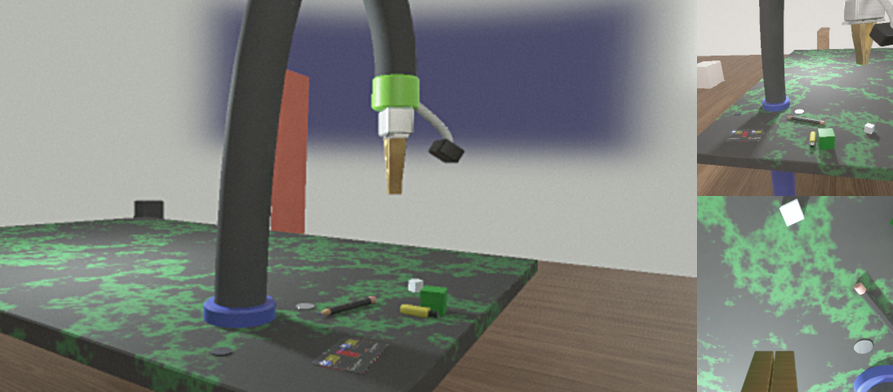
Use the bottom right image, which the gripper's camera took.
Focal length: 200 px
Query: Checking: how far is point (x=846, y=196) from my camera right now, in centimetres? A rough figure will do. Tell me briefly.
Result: Point (x=846, y=196) sits 19 centimetres from the camera.
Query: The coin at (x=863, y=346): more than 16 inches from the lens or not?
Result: No
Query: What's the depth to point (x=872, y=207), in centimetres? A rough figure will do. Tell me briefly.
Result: The camera sees point (x=872, y=207) at a depth of 20 centimetres.
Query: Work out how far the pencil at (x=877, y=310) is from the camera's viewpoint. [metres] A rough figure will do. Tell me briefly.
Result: Measured from the camera, the pencil at (x=877, y=310) is 0.25 metres away.
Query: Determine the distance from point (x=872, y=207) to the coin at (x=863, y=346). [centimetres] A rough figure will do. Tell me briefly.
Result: As the crow flies, point (x=872, y=207) to the coin at (x=863, y=346) is 18 centimetres.
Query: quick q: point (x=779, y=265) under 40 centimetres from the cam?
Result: Yes
